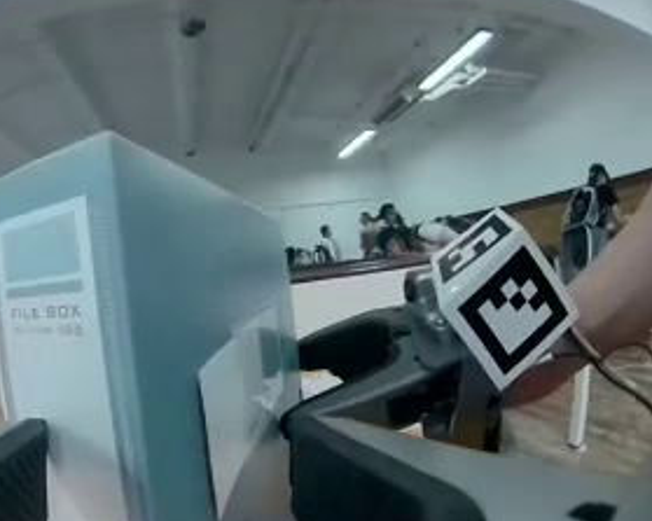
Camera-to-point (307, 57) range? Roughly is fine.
4.0 m or so.
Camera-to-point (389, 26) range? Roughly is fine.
3.7 m or so.
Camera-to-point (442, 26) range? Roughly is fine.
3.9 m or so.
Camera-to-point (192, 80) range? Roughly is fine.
3.9 m or so.
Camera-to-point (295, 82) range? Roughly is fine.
4.5 m or so.
